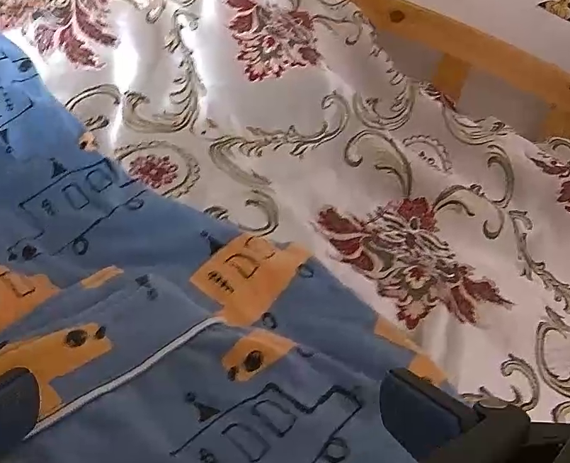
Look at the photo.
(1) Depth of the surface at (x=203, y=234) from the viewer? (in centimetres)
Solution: 28
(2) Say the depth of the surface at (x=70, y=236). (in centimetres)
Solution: 24
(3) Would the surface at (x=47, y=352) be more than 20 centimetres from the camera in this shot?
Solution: No.
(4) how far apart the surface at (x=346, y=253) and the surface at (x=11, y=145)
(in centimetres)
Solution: 23
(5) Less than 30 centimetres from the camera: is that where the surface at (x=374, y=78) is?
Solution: No.
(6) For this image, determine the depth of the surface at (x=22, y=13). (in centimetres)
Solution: 35
